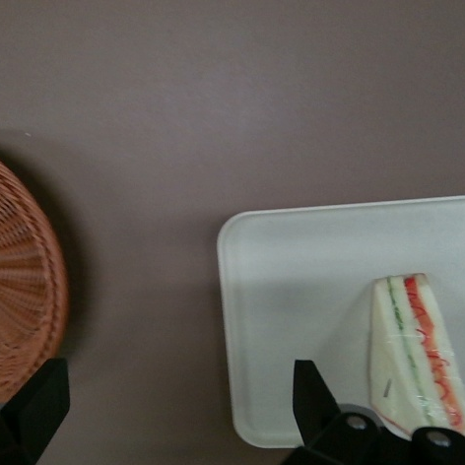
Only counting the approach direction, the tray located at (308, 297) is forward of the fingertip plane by 22.0 centimetres.
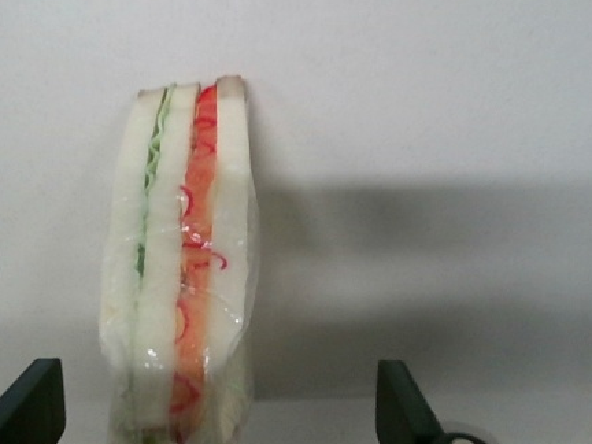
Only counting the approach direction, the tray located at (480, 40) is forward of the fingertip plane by 7.6 centimetres.
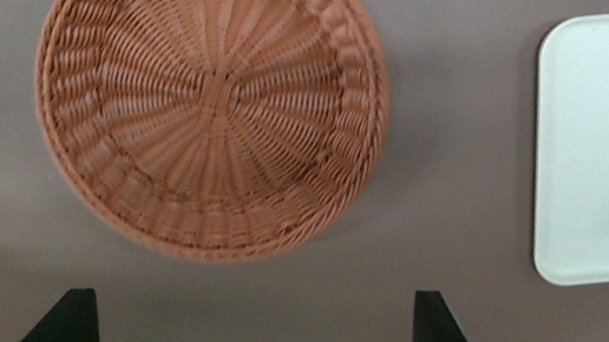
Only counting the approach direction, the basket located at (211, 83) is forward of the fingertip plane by 32.5 centimetres.
